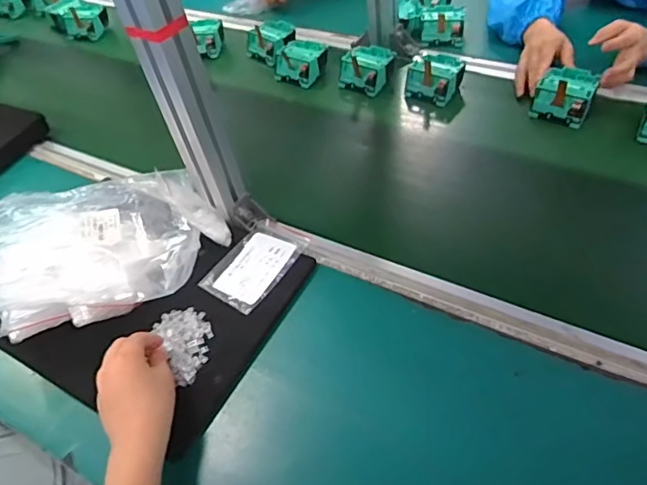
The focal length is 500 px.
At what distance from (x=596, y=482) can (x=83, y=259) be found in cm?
53.9

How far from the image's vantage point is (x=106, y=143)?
823 mm

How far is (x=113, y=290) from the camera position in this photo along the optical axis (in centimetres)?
52.4

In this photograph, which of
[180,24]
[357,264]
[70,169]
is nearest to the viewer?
[180,24]

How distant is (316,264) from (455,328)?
17.0cm

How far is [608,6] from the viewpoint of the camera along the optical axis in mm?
907

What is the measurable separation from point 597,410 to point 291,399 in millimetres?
276

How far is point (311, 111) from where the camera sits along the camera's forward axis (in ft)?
2.616

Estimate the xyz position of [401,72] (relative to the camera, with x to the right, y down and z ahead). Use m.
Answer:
(0.130, -0.282, 0.832)

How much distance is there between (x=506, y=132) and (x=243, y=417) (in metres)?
0.525

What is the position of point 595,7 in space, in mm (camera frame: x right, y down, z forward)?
(517, -446, 939)

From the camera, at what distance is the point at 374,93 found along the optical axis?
785 mm

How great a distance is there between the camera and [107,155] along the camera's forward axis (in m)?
0.802

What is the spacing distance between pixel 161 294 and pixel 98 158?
1.156 feet

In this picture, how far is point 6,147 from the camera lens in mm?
781

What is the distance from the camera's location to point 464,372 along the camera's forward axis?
471 millimetres

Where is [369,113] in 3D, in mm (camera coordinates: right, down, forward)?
(69, -190, 742)

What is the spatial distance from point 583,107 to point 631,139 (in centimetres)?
7.5

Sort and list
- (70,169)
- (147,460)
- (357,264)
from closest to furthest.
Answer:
(147,460) → (357,264) → (70,169)

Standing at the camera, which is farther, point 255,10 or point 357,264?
point 255,10

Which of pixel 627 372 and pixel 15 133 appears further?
pixel 15 133

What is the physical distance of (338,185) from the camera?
683mm

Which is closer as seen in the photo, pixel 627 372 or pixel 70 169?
pixel 627 372
